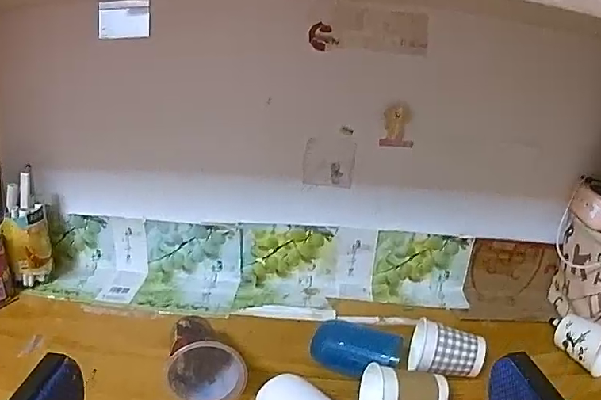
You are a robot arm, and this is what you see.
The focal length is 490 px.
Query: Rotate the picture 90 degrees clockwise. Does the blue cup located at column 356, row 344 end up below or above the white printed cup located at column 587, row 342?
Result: above
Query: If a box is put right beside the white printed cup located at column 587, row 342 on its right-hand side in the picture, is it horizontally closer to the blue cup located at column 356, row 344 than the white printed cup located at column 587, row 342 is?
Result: no
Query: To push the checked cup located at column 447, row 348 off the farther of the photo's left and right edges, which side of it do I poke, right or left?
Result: right
